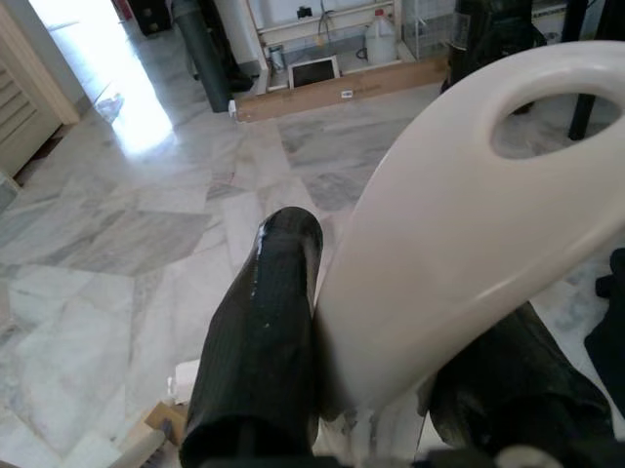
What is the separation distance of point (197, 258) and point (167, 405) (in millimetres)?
443

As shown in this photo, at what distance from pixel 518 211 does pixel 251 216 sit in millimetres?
1221

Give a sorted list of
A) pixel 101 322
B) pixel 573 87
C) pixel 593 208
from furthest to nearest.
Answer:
pixel 101 322, pixel 573 87, pixel 593 208

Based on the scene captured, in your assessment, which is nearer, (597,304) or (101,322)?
(597,304)

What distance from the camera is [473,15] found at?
1251mm

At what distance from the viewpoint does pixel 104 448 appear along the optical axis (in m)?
0.818

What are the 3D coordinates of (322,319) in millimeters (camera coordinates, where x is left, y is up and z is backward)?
(-2, -15, -66)

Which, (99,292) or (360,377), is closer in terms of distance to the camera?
(360,377)

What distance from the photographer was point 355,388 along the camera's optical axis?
2.52 inches

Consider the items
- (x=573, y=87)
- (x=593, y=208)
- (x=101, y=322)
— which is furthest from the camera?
(x=101, y=322)

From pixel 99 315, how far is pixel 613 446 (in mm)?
1219

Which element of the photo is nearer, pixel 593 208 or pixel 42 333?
pixel 593 208

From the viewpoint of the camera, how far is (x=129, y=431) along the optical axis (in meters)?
0.836

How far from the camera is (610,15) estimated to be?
961mm

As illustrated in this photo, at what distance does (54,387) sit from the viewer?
0.952 m

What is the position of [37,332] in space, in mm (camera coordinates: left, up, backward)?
(757, -290, -1094)

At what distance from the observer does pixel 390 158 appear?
0.082 meters

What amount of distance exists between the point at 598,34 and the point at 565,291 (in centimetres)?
70.1

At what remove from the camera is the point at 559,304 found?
0.843 metres

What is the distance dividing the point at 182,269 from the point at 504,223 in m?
1.169

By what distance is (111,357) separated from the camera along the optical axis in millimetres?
981

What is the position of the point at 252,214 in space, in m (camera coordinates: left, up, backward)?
(0.186, 0.045, -1.275)

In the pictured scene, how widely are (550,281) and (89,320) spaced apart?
1234 mm
